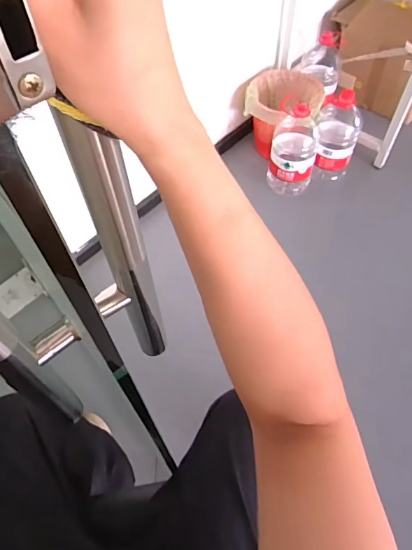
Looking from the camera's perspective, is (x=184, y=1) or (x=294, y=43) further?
(x=294, y=43)

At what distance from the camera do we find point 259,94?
160.6cm

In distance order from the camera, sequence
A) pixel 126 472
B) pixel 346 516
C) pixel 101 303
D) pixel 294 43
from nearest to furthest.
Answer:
1. pixel 346 516
2. pixel 101 303
3. pixel 126 472
4. pixel 294 43

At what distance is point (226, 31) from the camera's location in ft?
4.706

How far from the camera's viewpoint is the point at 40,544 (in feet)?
1.840

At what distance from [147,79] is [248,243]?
4.03 inches

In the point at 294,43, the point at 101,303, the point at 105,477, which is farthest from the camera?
the point at 294,43

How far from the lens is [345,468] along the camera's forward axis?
0.893ft

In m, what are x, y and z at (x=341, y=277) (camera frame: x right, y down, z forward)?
(0.429, 0.002, 1.327)

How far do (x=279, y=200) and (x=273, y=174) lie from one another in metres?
0.128

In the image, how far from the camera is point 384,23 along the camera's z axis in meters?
1.576

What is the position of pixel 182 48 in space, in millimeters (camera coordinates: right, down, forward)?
(-83, -795, 1414)

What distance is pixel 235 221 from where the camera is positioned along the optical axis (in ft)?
0.751

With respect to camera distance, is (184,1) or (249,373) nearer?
(249,373)

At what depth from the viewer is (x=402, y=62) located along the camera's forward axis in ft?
5.246

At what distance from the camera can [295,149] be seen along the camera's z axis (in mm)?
1462

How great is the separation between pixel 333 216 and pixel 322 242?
0.094 m

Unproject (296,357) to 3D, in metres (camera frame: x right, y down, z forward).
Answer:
(0.059, 0.052, 0.274)

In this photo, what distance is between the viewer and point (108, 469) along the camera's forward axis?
0.886m

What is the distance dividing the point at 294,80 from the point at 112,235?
151.9 cm

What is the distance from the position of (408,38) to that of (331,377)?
1707 millimetres

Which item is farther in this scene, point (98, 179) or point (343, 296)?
point (343, 296)

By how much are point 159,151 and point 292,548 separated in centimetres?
24.3
